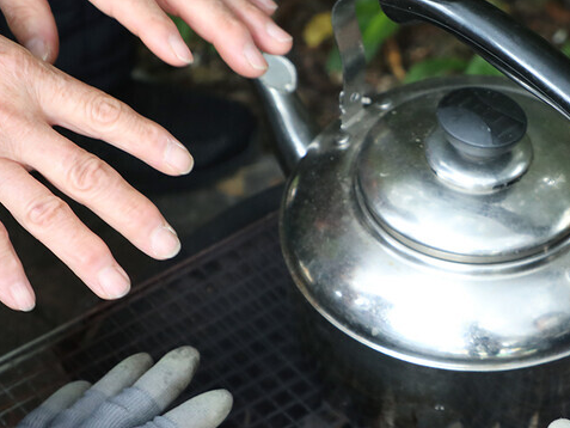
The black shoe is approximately 0.090 m in width.
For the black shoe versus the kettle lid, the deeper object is the black shoe.
